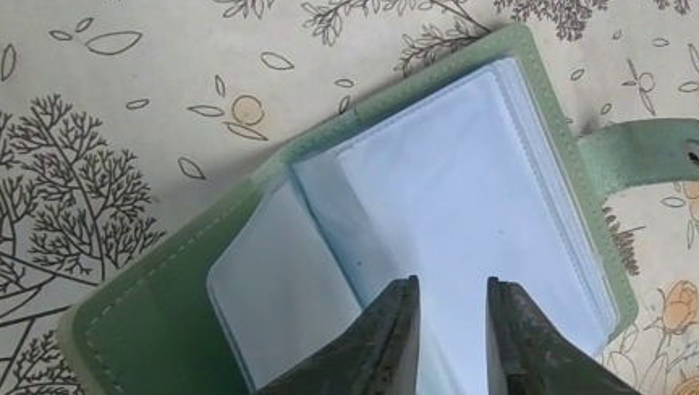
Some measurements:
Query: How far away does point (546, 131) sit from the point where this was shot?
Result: 19.9 cm.
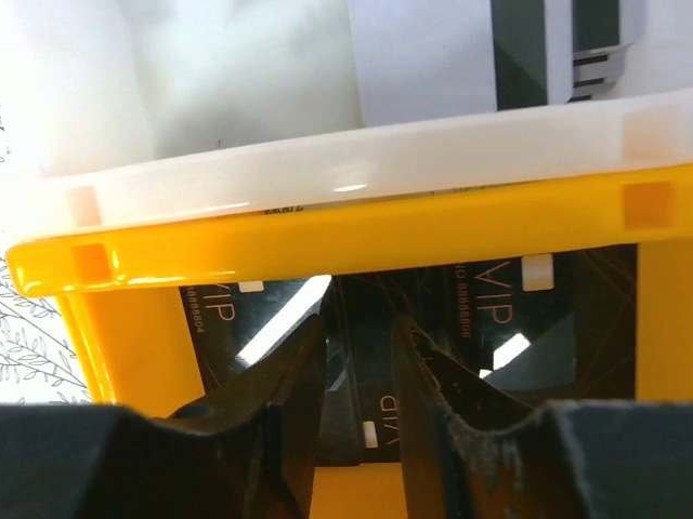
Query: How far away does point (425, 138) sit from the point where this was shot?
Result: 7.0 cm.
